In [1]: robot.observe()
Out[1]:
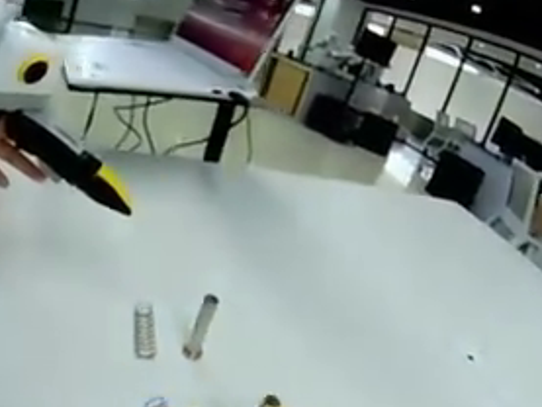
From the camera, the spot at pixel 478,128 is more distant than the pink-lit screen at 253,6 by 4.71 m.
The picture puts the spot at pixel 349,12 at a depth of 5.64 m.
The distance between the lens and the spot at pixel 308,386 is 0.32 m.
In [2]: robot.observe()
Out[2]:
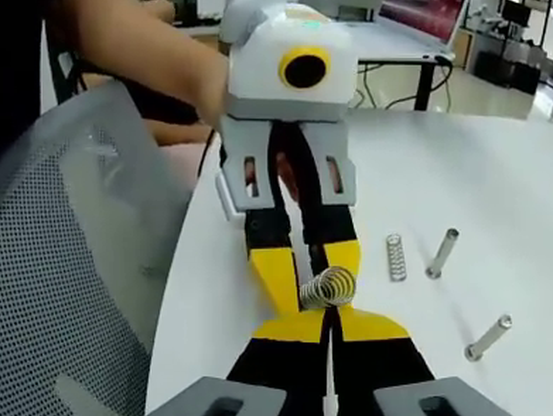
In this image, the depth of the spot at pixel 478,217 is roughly 0.32 m.
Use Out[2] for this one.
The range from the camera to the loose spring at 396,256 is 0.27 m.
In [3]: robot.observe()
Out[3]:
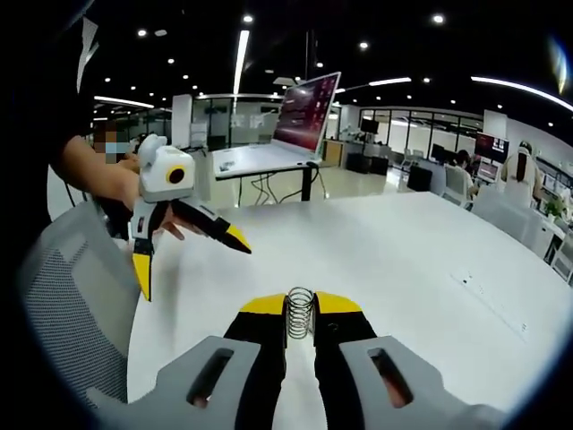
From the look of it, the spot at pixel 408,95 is 4.16 m from the camera.
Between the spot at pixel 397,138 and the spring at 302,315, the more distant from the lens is the spot at pixel 397,138.
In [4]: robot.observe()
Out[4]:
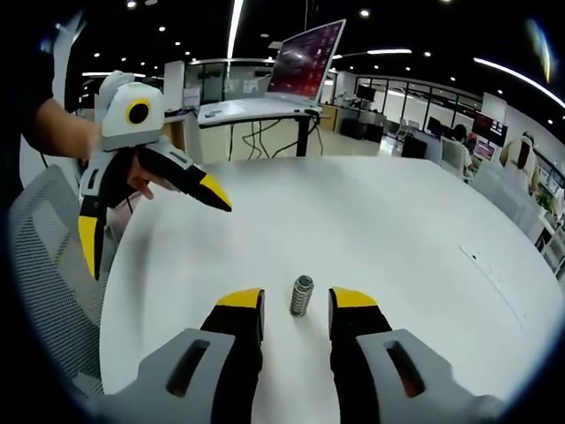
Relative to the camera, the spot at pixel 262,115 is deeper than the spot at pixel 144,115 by 0.20 m.
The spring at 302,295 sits 0.14 m from the camera.
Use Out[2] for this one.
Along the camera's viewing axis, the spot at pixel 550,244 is 0.26 m out.
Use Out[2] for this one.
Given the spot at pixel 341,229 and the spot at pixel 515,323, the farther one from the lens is the spot at pixel 515,323.
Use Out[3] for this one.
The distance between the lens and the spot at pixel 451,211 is 0.64 m.
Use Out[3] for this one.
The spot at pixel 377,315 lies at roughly 0.23 m from the camera.
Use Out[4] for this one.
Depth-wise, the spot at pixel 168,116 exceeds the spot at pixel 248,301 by 1.32 m.
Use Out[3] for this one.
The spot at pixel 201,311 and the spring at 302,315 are 0.18 m apart.
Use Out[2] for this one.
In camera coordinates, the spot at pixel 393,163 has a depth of 0.41 m.
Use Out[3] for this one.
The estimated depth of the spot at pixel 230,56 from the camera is 3.04 m.
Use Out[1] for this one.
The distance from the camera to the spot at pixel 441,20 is 5.45 m.
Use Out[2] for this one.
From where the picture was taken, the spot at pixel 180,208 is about 0.35 m away.
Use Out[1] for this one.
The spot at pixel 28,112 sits 0.30 m from the camera.
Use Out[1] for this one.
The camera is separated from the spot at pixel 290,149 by 4.05 m.
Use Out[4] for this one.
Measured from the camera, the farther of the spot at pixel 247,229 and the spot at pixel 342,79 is the spot at pixel 342,79.
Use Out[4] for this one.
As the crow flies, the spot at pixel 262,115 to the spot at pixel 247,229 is 0.22 m.
